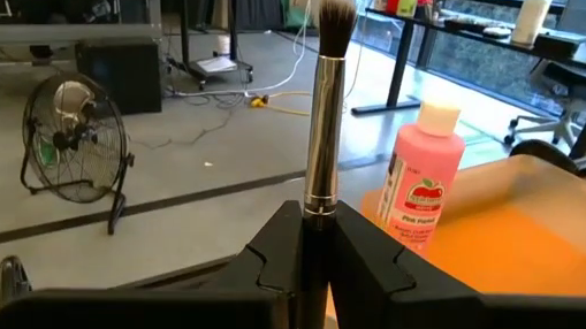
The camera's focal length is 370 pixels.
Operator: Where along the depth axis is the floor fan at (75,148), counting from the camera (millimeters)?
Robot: about 1527 mm
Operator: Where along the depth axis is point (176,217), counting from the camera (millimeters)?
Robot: about 1656 mm
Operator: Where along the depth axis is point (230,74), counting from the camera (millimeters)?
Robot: about 3392 mm
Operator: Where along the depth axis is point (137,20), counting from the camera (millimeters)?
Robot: about 2556 mm
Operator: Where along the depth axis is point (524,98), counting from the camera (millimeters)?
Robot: about 3390 mm
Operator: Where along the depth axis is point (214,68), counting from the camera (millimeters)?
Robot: about 3084 mm
